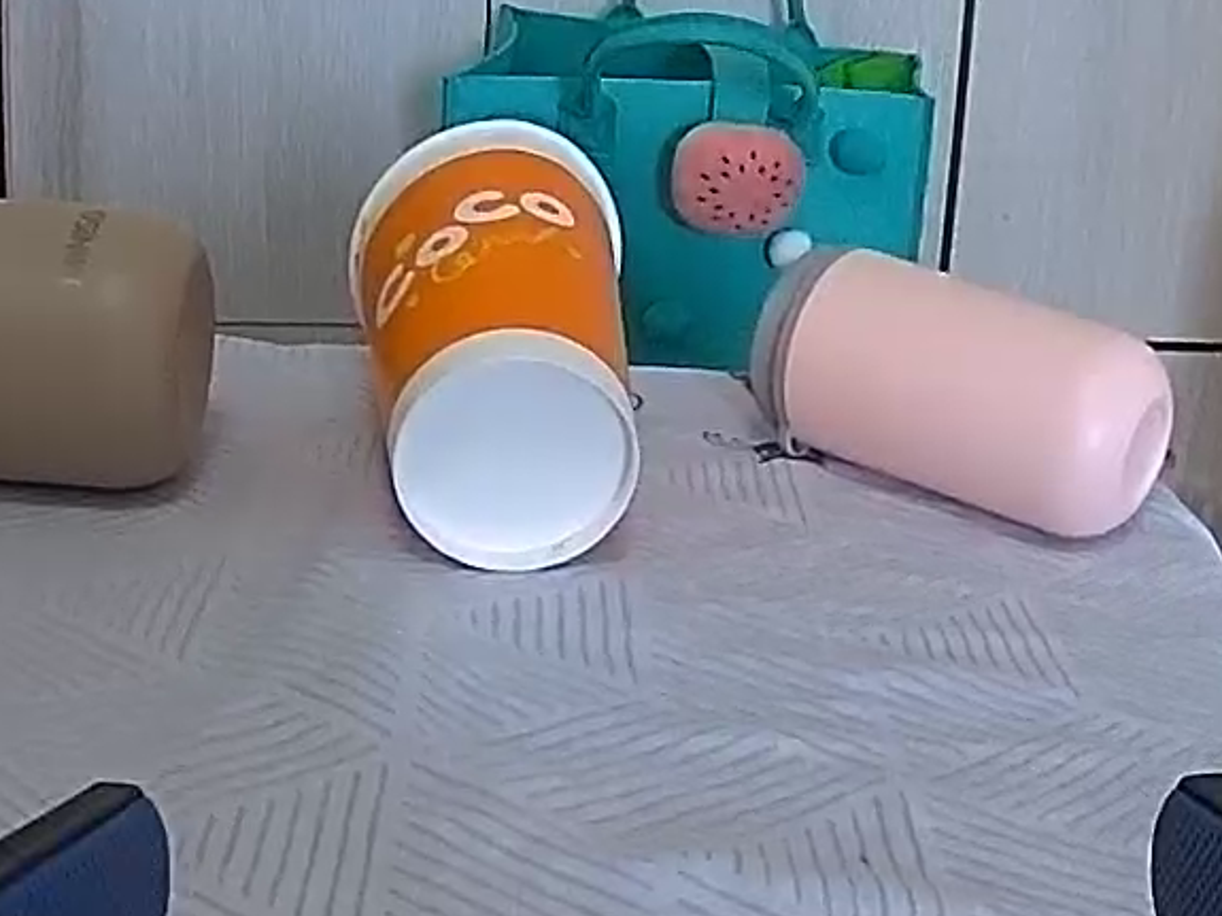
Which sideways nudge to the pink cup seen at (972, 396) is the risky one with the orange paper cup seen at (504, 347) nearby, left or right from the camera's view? Left
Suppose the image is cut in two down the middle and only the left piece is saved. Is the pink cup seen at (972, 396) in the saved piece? No
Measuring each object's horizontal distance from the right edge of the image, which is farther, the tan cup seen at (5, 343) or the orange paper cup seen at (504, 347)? The tan cup
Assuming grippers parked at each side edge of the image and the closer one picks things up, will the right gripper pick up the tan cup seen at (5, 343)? No
